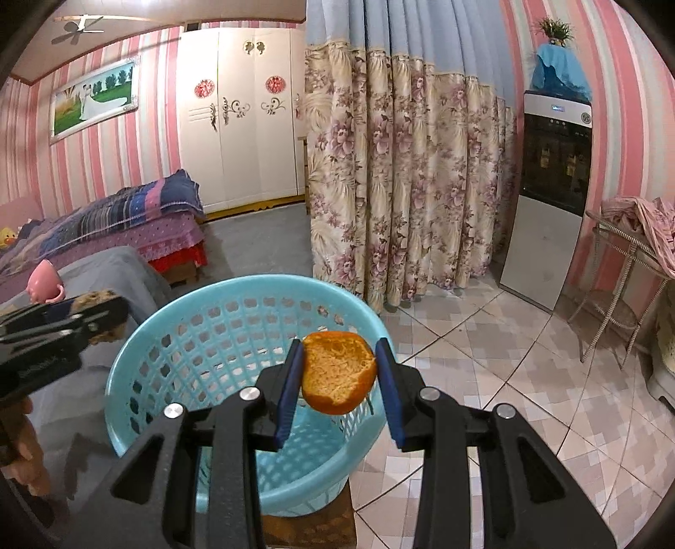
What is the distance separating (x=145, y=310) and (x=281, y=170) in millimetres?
2578

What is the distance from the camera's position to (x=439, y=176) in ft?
2.79

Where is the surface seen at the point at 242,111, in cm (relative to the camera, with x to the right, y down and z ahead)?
(-95.3, -165.0, 209.0)

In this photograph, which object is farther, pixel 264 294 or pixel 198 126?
pixel 198 126

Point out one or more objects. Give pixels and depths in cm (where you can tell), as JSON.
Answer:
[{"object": "tiled floor", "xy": [485, 372], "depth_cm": 73.1}, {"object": "tall appliance", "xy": [549, 199], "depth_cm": 83.2}, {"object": "floral curtain", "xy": [405, 178], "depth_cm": 75.7}, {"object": "brown paper wad", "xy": [99, 300]}]

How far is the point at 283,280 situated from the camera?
286 mm

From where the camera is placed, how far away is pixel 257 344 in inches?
12.31

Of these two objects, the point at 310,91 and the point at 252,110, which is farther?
the point at 252,110

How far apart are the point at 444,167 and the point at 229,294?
2.835 feet

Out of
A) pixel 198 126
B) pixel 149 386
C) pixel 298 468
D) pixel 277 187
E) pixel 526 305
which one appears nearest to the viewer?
pixel 149 386

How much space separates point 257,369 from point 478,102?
1.07 meters

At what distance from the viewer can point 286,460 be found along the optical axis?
0.978ft

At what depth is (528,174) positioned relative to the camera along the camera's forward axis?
2.897 feet

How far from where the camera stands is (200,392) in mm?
267

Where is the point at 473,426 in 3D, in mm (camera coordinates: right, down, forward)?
(41, 45, 62)

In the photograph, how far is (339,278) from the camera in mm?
818

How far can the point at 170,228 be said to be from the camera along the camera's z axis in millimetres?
1051

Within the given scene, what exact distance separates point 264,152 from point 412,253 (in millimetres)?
2172
